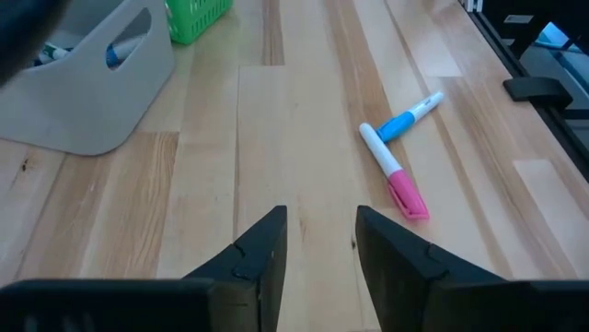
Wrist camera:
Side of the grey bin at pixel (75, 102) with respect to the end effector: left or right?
left

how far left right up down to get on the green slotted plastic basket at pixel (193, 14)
0.107 metres left / 0.097 metres up

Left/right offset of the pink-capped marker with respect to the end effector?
0.063 metres right

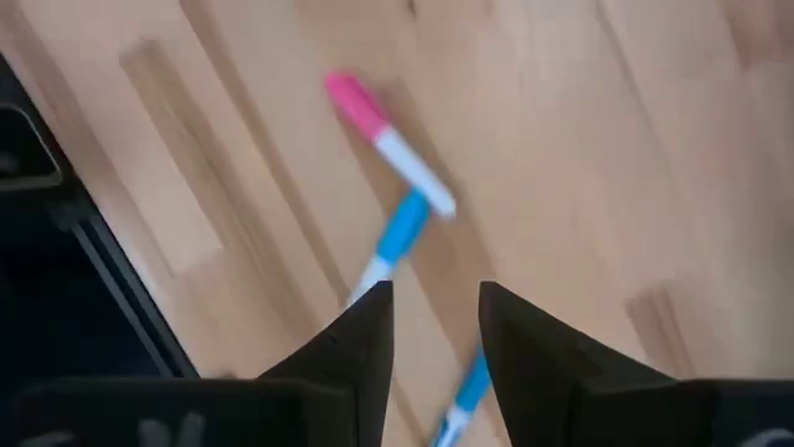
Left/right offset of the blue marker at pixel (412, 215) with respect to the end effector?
0.004 metres left

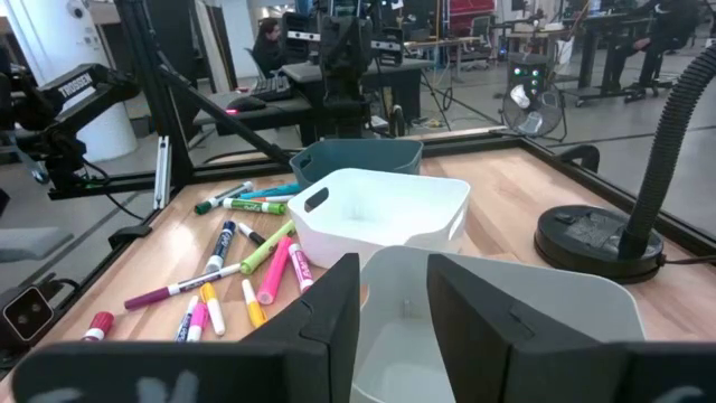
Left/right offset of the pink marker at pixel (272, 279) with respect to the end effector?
0.112 metres left

